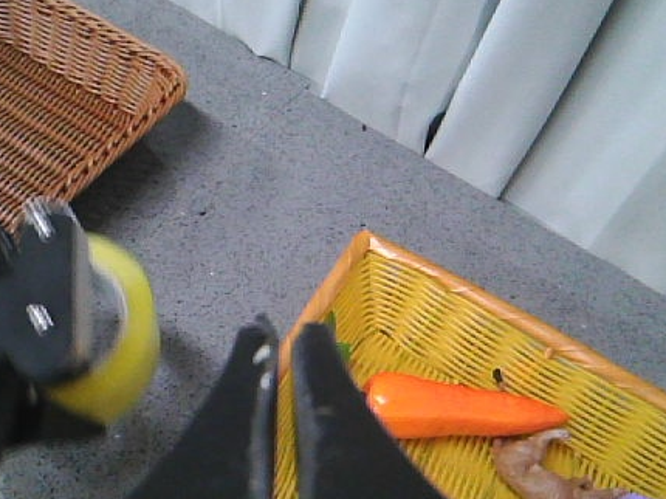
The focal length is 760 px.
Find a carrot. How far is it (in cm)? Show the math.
Location: (414, 406)
Edges: (460, 434), (469, 386)
Size in pixels = √((469 - 460)² + (434 - 386)²) = 49 px
True size ≈ 3.1 cm
Depth = focal length · true size / size in pixels = 760 · 3.1 / 49 = 48.1 cm
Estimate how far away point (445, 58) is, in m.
0.614
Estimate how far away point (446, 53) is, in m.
0.610
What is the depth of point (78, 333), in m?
0.277
